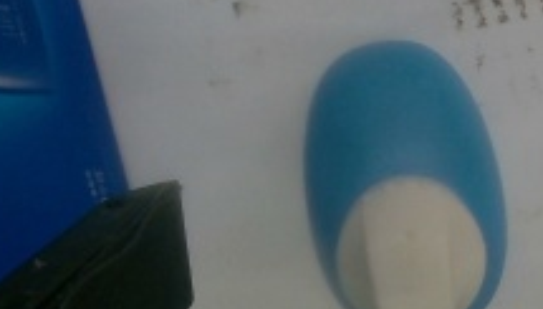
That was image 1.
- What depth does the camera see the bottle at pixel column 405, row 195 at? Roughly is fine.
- 117 millimeters
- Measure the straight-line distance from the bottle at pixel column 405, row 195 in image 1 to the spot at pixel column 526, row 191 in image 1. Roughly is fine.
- 202 millimeters
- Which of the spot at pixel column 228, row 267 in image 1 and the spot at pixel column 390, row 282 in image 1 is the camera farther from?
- the spot at pixel column 228, row 267 in image 1
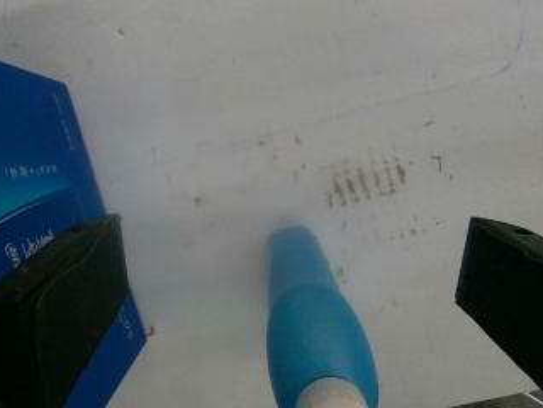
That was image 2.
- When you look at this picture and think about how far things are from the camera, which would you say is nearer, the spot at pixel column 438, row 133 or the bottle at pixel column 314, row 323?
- the bottle at pixel column 314, row 323
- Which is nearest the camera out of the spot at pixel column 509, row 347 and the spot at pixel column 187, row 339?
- the spot at pixel column 509, row 347
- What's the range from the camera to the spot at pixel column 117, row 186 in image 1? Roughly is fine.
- 319 millimeters
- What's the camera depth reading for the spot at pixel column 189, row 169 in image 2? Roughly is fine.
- 322 millimeters
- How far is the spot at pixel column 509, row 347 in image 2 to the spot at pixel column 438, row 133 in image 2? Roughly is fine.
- 273 millimeters
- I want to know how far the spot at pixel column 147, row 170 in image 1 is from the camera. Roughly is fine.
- 328 millimeters
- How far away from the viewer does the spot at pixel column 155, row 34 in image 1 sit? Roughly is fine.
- 315 millimeters
